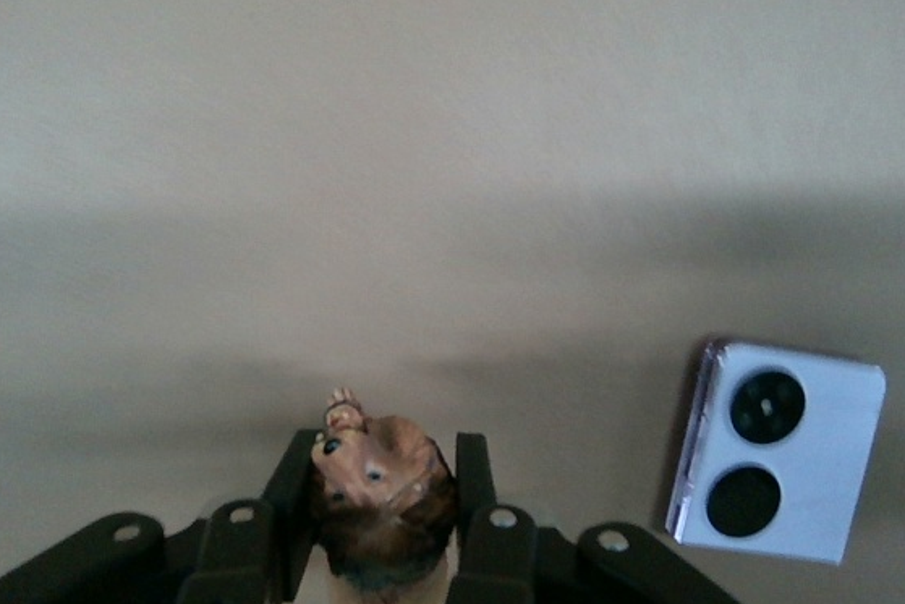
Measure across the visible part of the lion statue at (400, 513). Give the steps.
Actual size: about 2.9 cm
Edges: (314, 513), (457, 513)
Size in the image = 457 - 314 = 143 px
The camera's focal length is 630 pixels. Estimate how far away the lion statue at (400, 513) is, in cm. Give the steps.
Depth = focal length * actual size / size in the image = 630 * 2.9 / 143 = 12.8 cm
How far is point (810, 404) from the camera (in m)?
0.24
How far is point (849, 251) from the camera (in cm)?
25.3
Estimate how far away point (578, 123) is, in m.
0.24
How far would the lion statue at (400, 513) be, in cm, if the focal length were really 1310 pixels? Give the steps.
Depth = focal length * actual size / size in the image = 1310 * 2.9 / 143 = 26.6 cm
